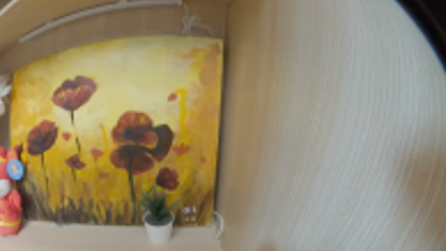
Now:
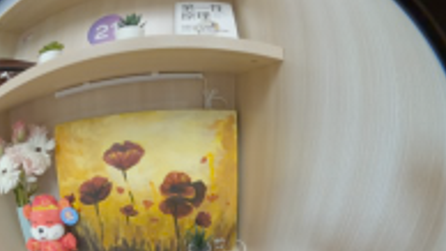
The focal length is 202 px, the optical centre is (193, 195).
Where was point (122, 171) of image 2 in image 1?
[70, 112]
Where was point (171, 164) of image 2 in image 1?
[128, 102]
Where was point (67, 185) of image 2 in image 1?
[17, 134]
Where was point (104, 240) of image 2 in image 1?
[50, 199]
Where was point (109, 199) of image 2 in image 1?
[54, 147]
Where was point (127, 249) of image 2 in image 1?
[74, 212]
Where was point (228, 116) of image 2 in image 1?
[212, 45]
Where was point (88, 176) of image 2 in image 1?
[36, 121]
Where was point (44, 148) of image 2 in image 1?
[0, 95]
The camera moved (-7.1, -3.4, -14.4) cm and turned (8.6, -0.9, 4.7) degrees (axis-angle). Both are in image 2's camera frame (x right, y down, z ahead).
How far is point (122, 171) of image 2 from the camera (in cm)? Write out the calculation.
In image 1: (70, 112)
Lens distortion: too large to triangulate
Depth: about 48.6 cm
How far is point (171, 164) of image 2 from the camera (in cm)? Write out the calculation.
In image 1: (128, 102)
Lens distortion: too large to triangulate
Depth: about 49.5 cm
